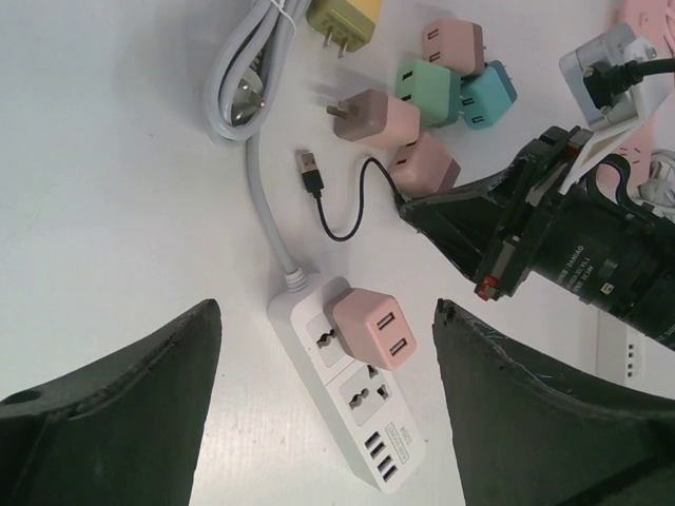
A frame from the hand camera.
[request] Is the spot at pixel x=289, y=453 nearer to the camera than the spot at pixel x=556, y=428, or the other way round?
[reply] The spot at pixel x=556, y=428
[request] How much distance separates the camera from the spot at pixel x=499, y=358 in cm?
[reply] 9.3 cm
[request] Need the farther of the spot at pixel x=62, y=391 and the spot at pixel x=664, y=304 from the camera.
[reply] The spot at pixel x=664, y=304
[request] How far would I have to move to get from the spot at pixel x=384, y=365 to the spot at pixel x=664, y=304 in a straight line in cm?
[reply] 14.6 cm
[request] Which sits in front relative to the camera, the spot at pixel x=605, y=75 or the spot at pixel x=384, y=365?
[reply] The spot at pixel x=605, y=75
